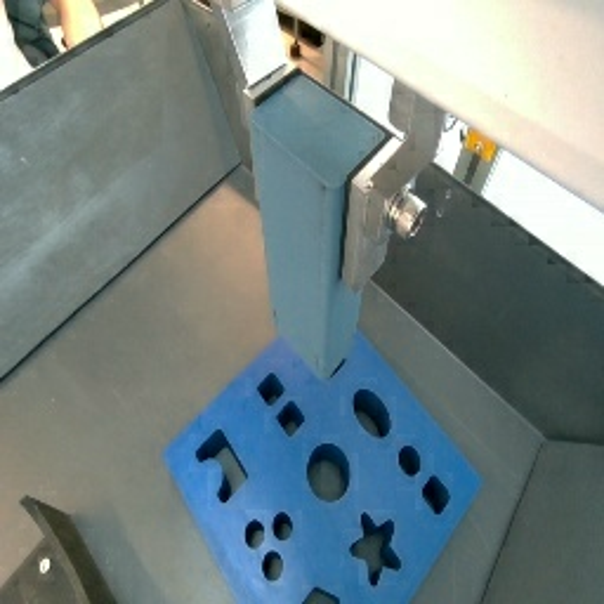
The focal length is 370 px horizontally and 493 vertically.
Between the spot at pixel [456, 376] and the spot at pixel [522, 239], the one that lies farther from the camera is the spot at pixel [456, 376].
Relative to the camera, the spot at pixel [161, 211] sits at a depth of 54.5 cm.
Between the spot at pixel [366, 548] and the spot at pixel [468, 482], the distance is 11.0 cm.
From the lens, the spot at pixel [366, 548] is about 34.9 cm away.
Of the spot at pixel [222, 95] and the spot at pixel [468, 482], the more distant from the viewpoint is the spot at pixel [222, 95].
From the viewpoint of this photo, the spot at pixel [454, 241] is 40.5 cm away.
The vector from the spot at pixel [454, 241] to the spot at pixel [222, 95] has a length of 38.8 cm.
